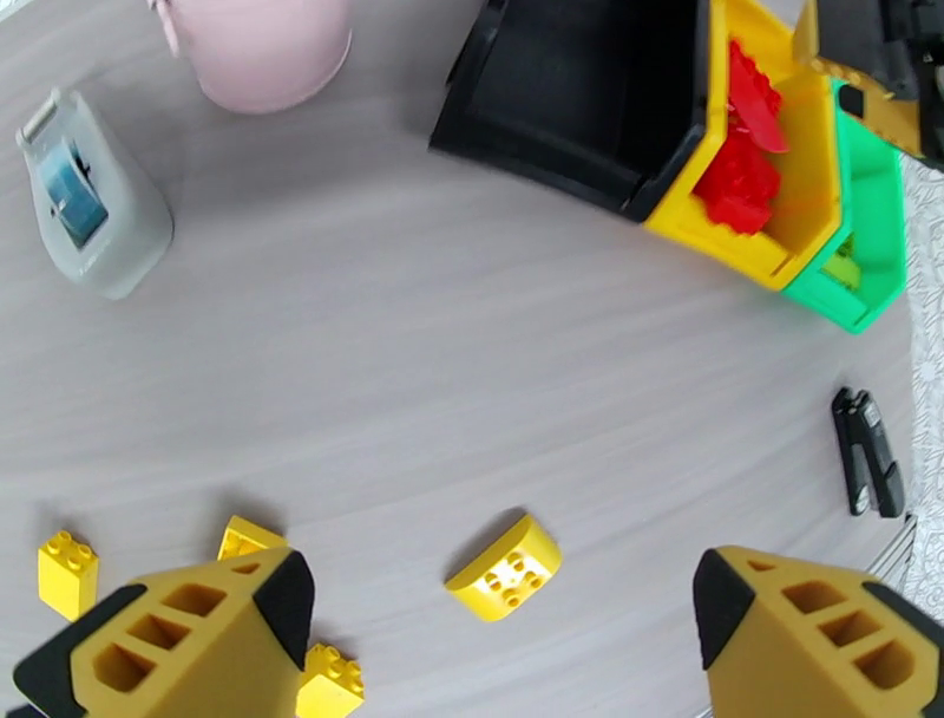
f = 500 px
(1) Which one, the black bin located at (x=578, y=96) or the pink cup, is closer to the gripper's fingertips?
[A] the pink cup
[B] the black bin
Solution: [A]
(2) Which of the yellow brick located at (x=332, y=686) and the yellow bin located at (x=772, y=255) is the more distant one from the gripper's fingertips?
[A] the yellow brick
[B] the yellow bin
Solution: [B]
